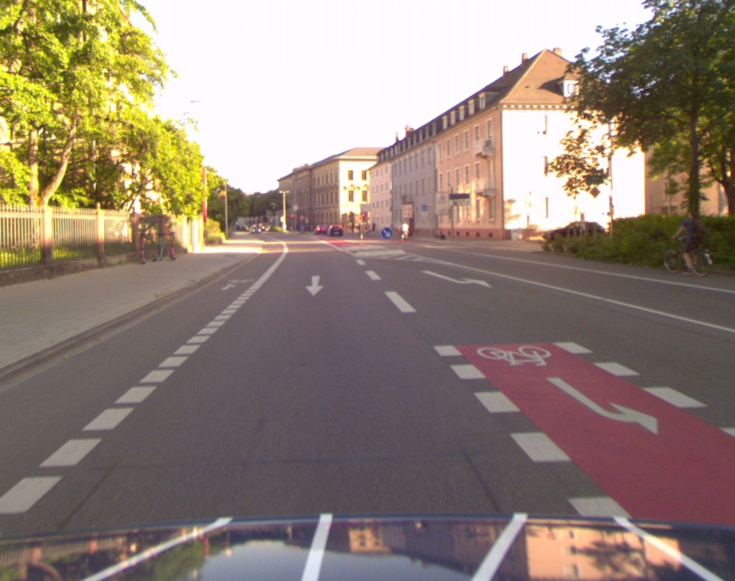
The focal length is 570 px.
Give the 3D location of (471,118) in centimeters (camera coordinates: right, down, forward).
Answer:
(946, -1607, 5271)

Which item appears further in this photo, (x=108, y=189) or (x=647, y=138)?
(x=108, y=189)

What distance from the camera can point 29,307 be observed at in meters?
11.3

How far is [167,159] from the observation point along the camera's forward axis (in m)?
24.1

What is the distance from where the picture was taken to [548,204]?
159 ft

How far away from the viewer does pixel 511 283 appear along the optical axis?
15.0 metres

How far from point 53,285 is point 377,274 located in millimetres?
9491

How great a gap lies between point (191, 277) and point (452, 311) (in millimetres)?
10145

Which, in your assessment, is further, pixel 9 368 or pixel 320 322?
pixel 320 322

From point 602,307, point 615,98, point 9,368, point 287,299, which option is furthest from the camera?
point 615,98

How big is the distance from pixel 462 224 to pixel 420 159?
56.0 ft

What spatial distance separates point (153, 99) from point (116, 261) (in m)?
7.84

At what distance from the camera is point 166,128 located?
983 inches

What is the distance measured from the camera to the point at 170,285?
52.1 ft

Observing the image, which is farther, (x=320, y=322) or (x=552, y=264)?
(x=552, y=264)

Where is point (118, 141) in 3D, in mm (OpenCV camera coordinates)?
(-13285, -7882, 28855)

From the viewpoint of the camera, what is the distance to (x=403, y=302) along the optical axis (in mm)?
12327

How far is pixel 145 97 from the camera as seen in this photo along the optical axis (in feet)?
76.8

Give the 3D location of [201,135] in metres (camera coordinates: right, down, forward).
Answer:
(-7.85, -7.26, 25.77)

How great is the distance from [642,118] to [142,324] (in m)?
18.6

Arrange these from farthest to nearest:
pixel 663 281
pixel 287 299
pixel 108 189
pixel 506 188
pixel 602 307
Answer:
pixel 506 188 → pixel 108 189 → pixel 663 281 → pixel 287 299 → pixel 602 307

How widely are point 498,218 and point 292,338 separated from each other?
141ft

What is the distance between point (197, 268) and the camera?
21.5 metres
